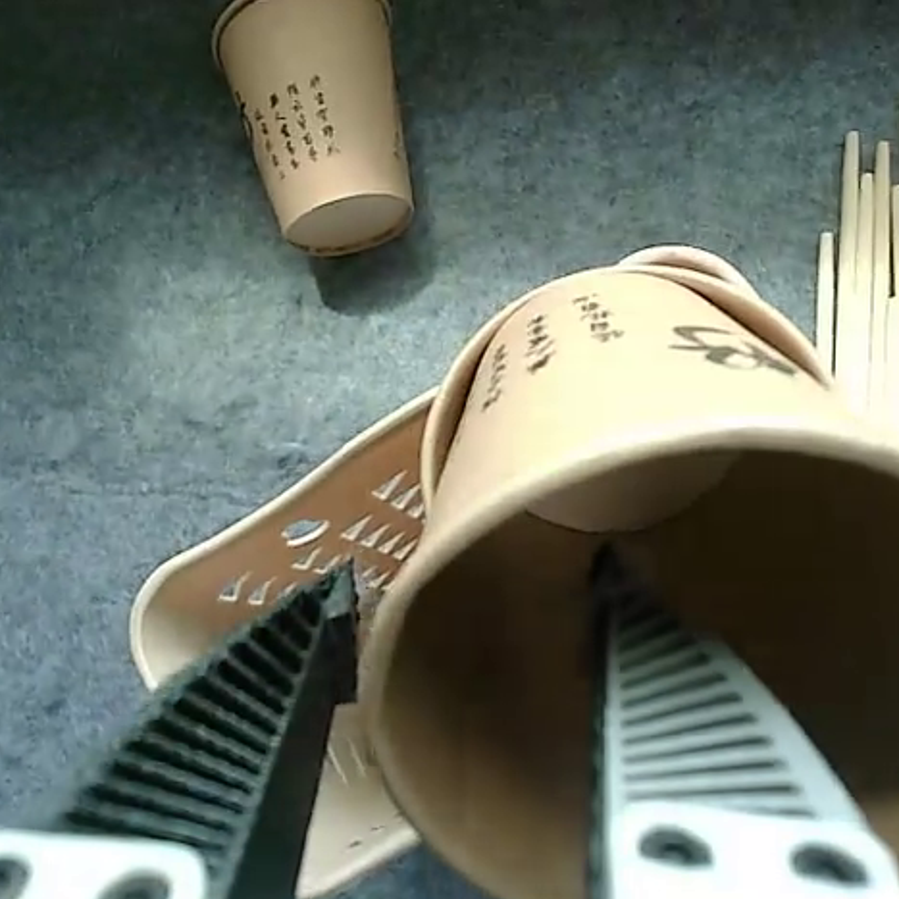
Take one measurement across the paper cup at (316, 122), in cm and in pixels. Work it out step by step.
Actual size ≈ 6.0 cm
Endpoints: (246, 132), (399, 111)
Size in pixels = √((399 − 246)² + (132 − 111)²) = 154 px
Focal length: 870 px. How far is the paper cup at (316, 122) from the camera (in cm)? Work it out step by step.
Depth = focal length × actual size / size in pixels = 870 × 6.0 / 154 = 33.9 cm
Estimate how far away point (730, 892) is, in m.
0.071
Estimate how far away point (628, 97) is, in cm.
35.5
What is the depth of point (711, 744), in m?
0.090
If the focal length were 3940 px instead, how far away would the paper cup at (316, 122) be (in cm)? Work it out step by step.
Depth = focal length × actual size / size in pixels = 3940 × 6.0 / 154 = 153.5 cm
